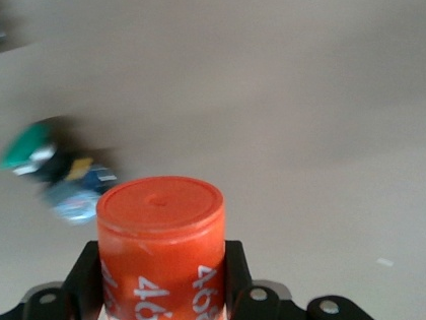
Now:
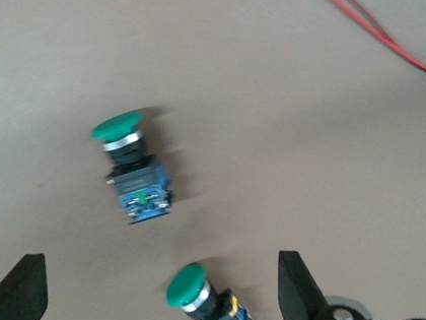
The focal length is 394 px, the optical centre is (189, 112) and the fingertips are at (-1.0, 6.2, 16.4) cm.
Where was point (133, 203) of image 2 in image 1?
out of view
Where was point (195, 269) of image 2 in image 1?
[32, 130]
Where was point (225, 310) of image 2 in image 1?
[71, 172]
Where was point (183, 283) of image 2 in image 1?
[15, 146]
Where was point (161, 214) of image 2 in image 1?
out of view
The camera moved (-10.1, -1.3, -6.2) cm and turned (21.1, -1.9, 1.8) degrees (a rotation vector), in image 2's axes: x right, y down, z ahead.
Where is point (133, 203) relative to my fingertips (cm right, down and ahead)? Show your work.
Same point in image 1: out of view, so can't triangulate
Depth by eye ~ 29.1 cm
Right of the camera = (x - centre x) * depth / focal length = (133 - 189) * 29.1 / 394 = -4.1 cm
Down from the camera = (y - centre y) * depth / focal length = (203 - 112) * 29.1 / 394 = 6.7 cm
Offset = (right, down, depth) - fingertips = (-4.1, 6.7, 29.1) - (-1.0, 6.2, 16.4) = (-3.1, 0.5, 12.7) cm
Would closing now pinch that exact spot? no
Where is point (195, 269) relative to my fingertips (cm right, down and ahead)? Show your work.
Same point in image 1: (32, 130)
Lens distortion: small
Corrected for the turn = (32, 130) rotated by (-21.1, 1.9, -1.8) degrees = (36, 289)
Parallax in x = 36 - 195 = -159 px
Pixels from centre = 36 - 189 = -153 px
Depth = (focal length * move right - pixels from centre * move ahead) / parallax = (394 * (-10.1) - (-153) * (-6.2)) / (-159) = (-3979.4 - 948.6) / (-159) = -4928 / (-159) = 31.0 cm
Right of the camera = (x - centre x) * depth / focal length = (195 - 189) * 31.0 / 394 = 0.5 cm
Down from the camera = (y - centre y) * depth / focal length = (269 - 112) * 31.0 / 394 = 12.4 cm
Offset = (right, down, depth) - fingertips = (0.5, 12.4, 31.0) - (-1.0, 6.2, 16.4) = (1.5, 6.2, 14.6) cm
Would closing now pinch that exact spot? no
